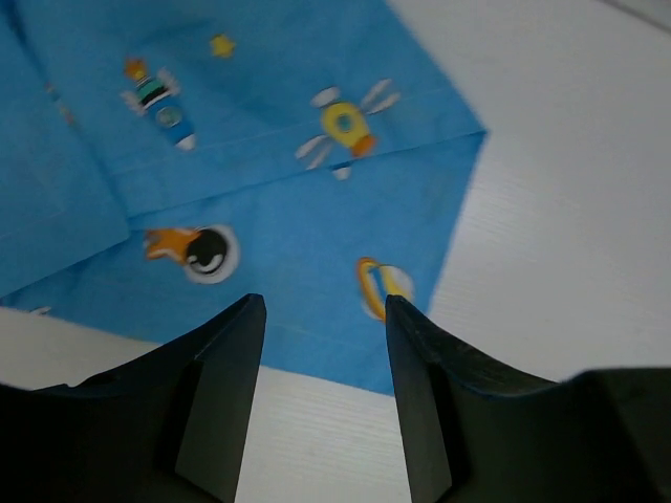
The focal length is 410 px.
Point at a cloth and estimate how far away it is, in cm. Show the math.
Location: (224, 79)
Opposite edges: (69, 107), (467, 107)
Size in the image = 467 − 69 = 398 px
True size ≈ 23.8 cm
Depth = focal length × true size / size in the image = 410 × 23.8 / 398 = 24.5 cm
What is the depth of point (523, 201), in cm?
28.3
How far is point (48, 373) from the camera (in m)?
0.245
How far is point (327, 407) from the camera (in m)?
0.280
